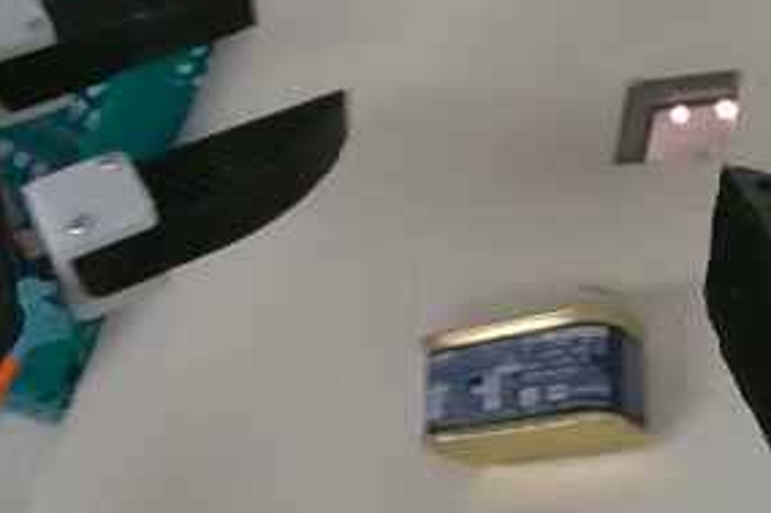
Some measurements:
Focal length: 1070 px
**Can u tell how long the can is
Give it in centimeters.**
~9.6 cm.

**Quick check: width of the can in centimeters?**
~6.5 cm.

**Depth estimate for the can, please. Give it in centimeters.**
~45.1 cm.

